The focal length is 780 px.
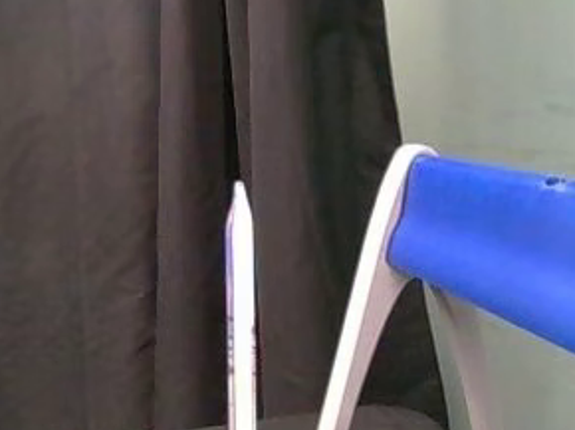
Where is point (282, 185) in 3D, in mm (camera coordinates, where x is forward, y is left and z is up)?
(842, 7, 32)

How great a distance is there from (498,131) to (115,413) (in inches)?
26.28

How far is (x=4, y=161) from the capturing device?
1158 millimetres

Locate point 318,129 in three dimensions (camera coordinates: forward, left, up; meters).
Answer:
(0.887, -0.032, 0.096)

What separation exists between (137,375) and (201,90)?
1.383 feet

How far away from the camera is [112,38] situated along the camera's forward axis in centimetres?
109.9

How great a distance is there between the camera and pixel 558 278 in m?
0.35

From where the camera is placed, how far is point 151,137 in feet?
3.55

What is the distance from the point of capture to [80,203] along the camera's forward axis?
114.5 cm

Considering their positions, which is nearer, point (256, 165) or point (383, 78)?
point (256, 165)

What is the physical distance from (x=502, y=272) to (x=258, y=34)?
20.79 inches

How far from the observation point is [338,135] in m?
0.96

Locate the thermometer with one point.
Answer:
(238, 302)

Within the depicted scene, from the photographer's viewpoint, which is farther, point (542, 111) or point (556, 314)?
point (542, 111)

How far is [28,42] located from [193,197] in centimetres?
37.6

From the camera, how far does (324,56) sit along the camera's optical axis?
93.1cm

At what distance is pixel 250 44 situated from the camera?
2.790 feet
